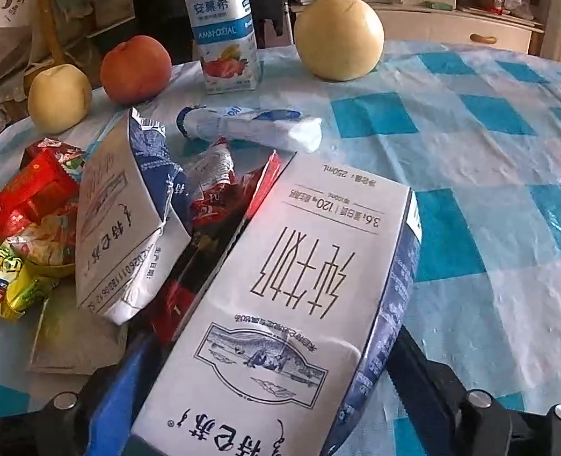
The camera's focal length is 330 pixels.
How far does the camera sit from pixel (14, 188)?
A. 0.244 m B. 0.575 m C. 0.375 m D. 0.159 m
D

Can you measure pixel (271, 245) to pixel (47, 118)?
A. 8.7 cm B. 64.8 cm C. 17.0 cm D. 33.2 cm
D

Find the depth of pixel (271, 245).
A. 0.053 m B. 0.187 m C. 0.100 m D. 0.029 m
C

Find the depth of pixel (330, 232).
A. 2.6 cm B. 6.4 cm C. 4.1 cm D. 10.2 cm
D

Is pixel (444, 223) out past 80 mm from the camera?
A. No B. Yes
B

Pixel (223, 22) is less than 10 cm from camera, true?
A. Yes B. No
B

